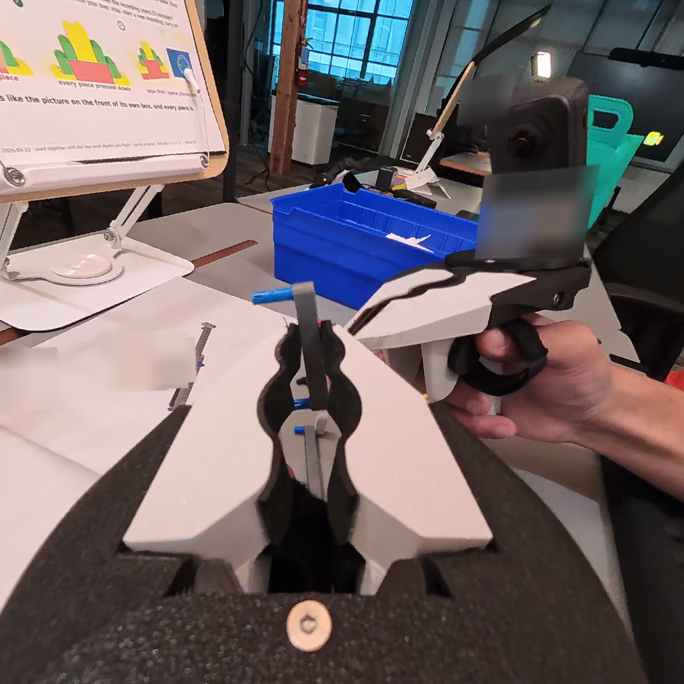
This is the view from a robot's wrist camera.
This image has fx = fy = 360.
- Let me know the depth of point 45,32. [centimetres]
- 28.3 cm
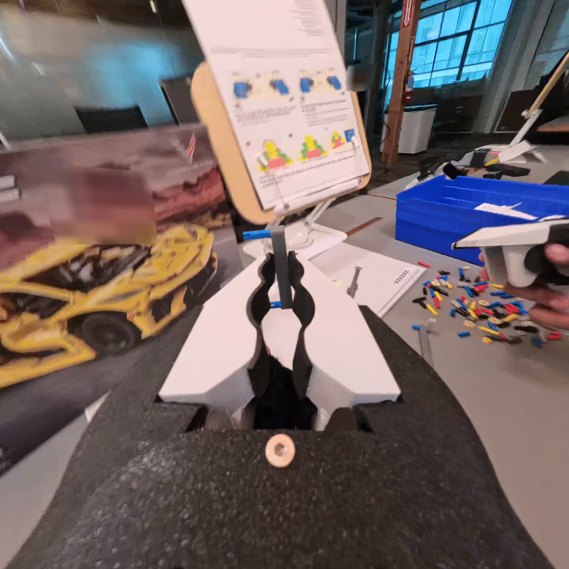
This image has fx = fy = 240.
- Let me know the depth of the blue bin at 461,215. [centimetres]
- 42.4 cm
